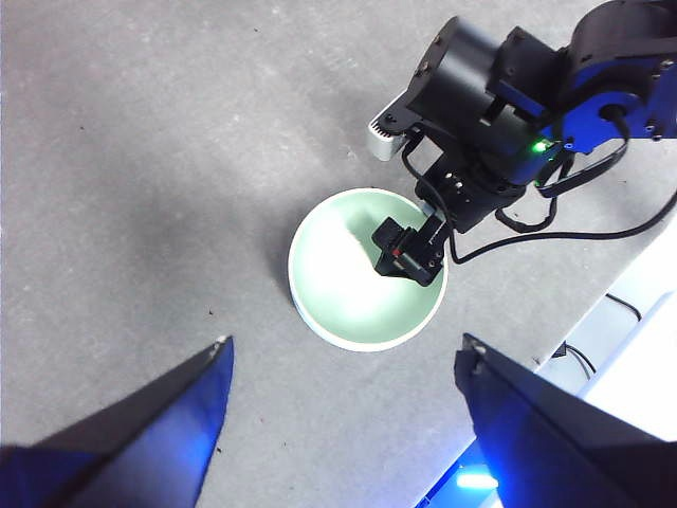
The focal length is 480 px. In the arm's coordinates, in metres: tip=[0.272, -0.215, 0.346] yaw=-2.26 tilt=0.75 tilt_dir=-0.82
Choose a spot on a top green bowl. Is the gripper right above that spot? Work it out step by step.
Top green bowl: at (339, 282)
Spot straight below the gripper: (304, 421)
Gap right in the image ≈ 0.030 m
Gap up in the image ≈ 0.129 m
Image right, in the arm's axes = (cos(yaw), sin(yaw)) = (cos(-2.26), sin(-2.26)) = (-0.636, -0.772)
Image up, in the arm's axes = (-sin(yaw), cos(yaw)) = (0.772, -0.636)
Move = gap right · image right + gap up · image up = 0.030 · (-0.636, -0.772) + 0.129 · (0.772, -0.636) = (0.081, -0.105) m
Target = tip + move = (0.272, -0.215) + (0.081, -0.105) = (0.353, -0.320) m
Length of the move = √(0.081² + (-0.105)²) = 0.133 m
Lined up (within 0.02 m)? 0.133 ≥ 0.02, so no
